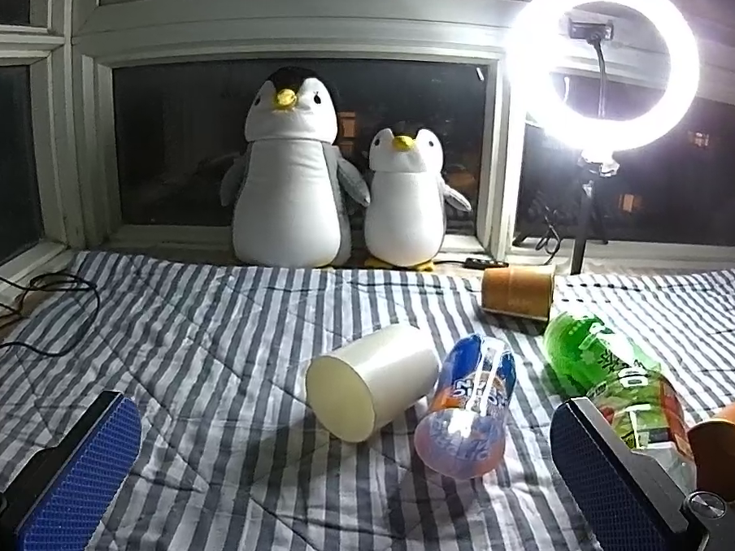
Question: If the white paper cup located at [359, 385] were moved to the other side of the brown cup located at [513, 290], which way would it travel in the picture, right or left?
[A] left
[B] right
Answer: B

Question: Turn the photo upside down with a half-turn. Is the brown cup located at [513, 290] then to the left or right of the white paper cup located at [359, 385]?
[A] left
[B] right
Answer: A

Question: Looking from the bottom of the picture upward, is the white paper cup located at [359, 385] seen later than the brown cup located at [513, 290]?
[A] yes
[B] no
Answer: B

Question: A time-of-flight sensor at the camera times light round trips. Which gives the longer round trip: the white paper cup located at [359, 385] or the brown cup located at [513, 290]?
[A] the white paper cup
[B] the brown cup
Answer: B

